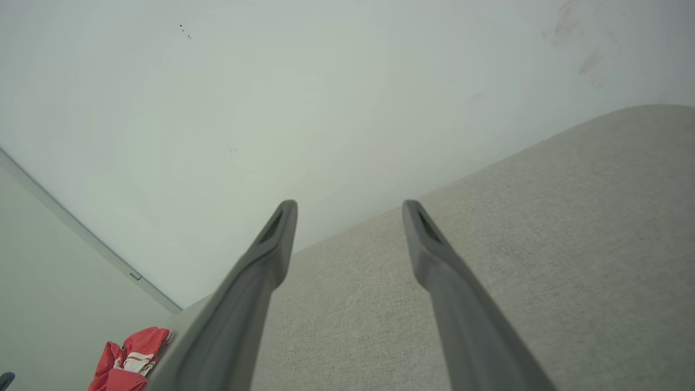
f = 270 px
- dist the red shirt seen at (127, 361) to the pale wall seen at (272, 109)?
- 580 mm
- Estimate the distance from the camera to the red shirt seen at (127, 361).
- 475 mm
- how far between pixel (325, 252) and pixel (146, 133)
- 576 mm
- Compute the norm of the vector from pixel (421, 113) to pixel (530, 113).
- 223 mm
